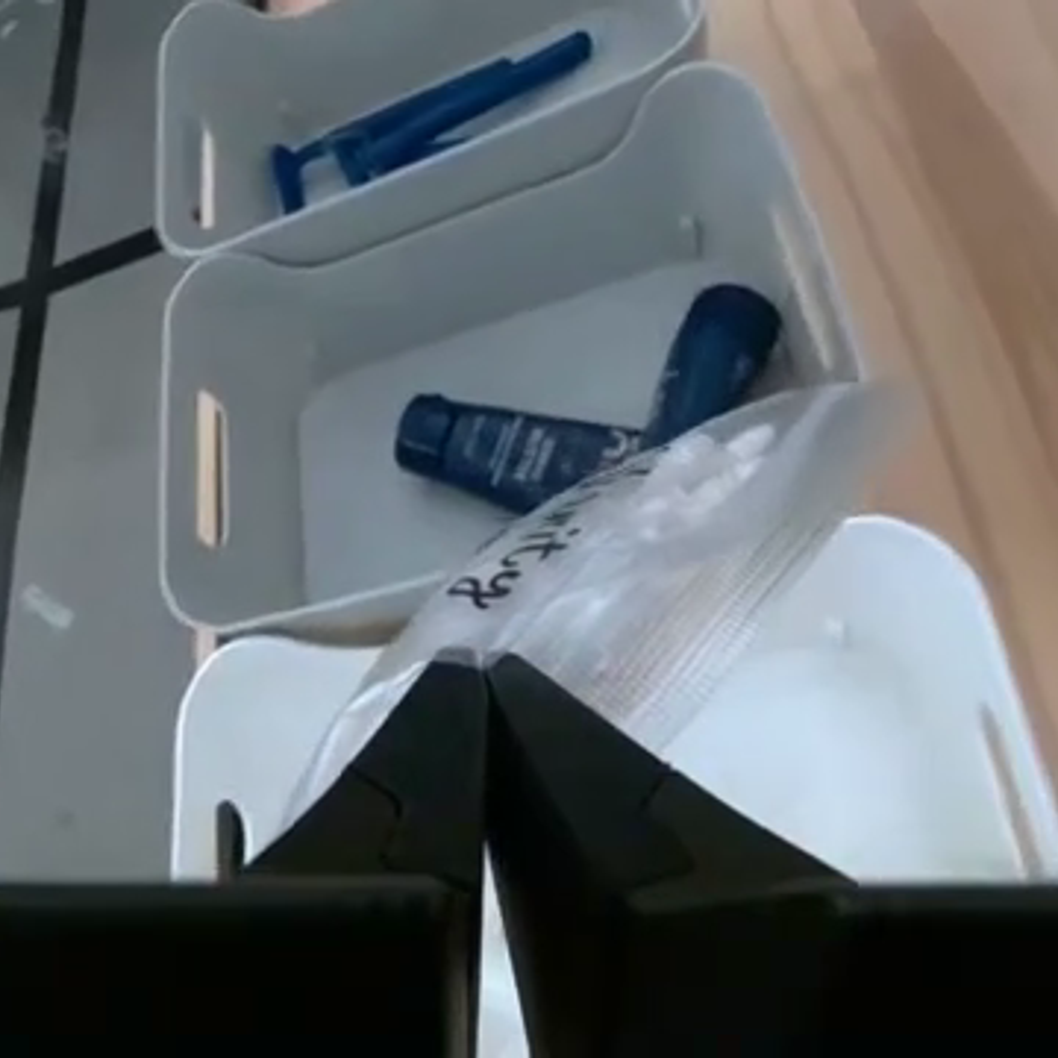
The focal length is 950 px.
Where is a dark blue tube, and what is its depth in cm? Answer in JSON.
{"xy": [501, 454], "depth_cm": 31.6}
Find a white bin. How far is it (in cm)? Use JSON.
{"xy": [274, 77], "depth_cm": 41.0}
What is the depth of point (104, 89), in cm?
202.9
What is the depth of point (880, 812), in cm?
25.0
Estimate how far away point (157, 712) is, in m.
1.367
